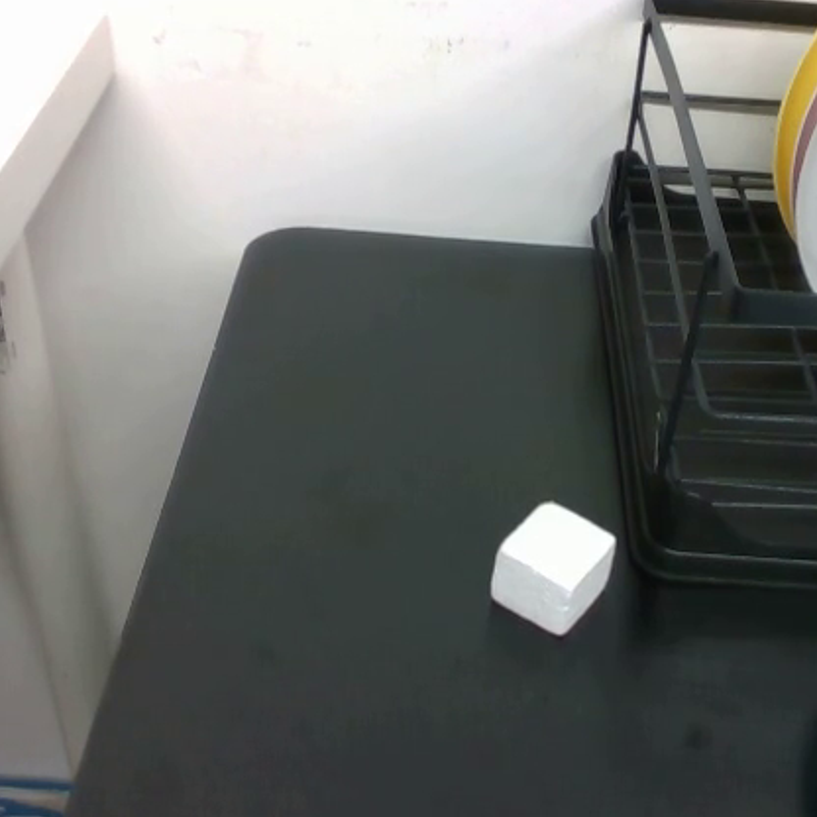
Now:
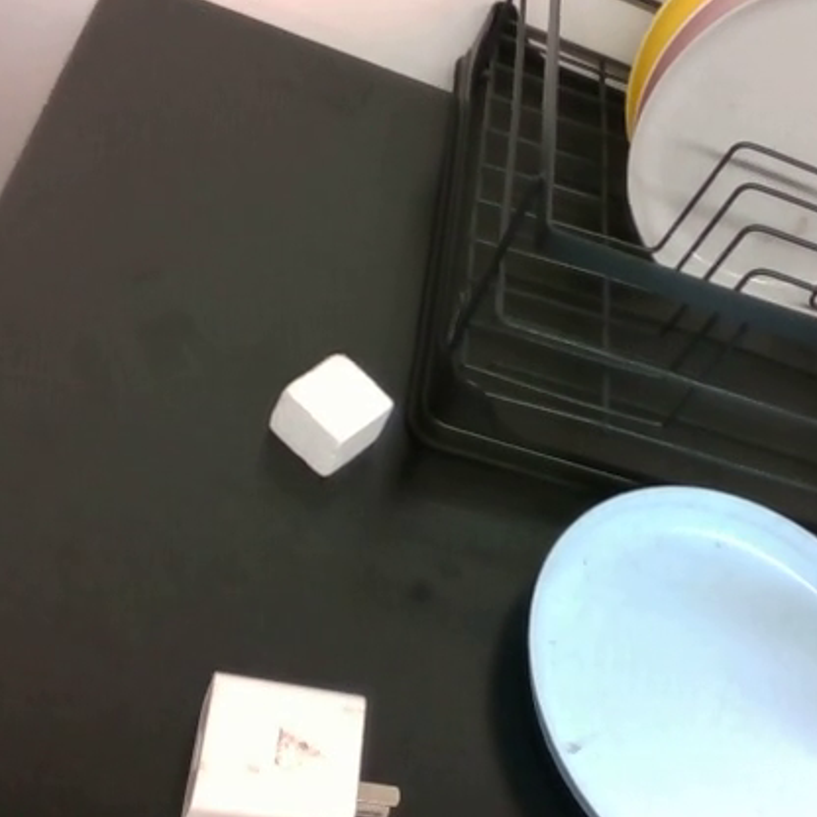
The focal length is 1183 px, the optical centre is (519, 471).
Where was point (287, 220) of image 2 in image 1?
[461, 397]
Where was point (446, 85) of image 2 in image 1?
[586, 243]
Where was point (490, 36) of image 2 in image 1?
[618, 183]
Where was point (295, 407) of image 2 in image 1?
[514, 565]
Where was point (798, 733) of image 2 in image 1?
out of view
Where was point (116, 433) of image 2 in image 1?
[337, 635]
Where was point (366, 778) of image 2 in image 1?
out of view
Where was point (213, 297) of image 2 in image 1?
[405, 484]
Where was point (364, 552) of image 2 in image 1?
[624, 706]
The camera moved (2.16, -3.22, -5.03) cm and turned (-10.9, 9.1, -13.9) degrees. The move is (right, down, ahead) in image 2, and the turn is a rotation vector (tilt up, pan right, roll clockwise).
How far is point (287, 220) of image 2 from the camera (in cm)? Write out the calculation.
In image 1: (461, 397)
Lens distortion: small
Corrected for the turn = (461, 397) rotated by (10.9, -9.1, 13.9) degrees = (315, 127)
Disparity in y = 127 - 220 = -93 px
Pixels from centre = 127 - 471 = -344 px
Depth = (focal length · move down - pixels from centre · move ahead) / disparity = (1183 · (-3.22) - (-344) · (-5.03)) / (-93) = (-3809.26 - 1730.32) / (-93) = -5539.58 / (-93) = 59.6 cm
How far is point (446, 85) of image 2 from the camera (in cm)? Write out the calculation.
In image 1: (586, 243)
Lens distortion: small
Corrected for the turn = (586, 243) rotated by (10.9, -9.1, 13.9) degrees = (482, 1)
Disparity in y = 1 - 85 = -84 px
Pixels from centre = 1 - 471 = -470 px
Depth = (focal length · move down - pixels from centre · move ahead) / disparity = (1183 · (-3.22) - (-470) · (-5.03)) / (-84) = (-3809.26 - 2364.1) / (-84) = -6173.36 / (-84) = 73.5 cm
